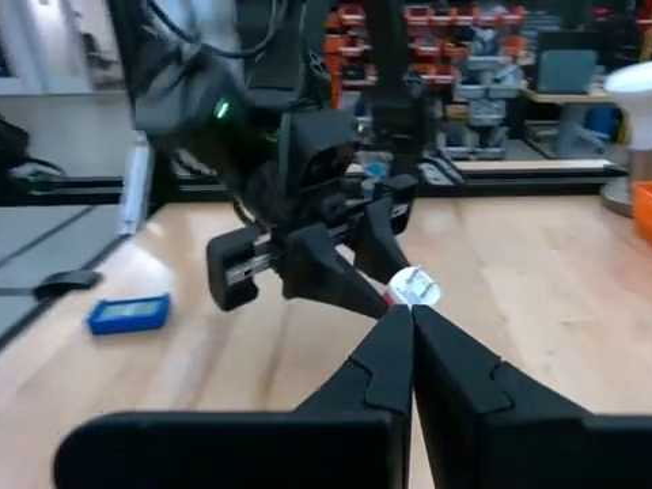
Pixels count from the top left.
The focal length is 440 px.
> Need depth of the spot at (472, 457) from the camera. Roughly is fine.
The depth is 59 mm.
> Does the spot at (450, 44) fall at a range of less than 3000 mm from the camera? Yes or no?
yes
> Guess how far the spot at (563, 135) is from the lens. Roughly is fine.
Estimated at 2422 mm.
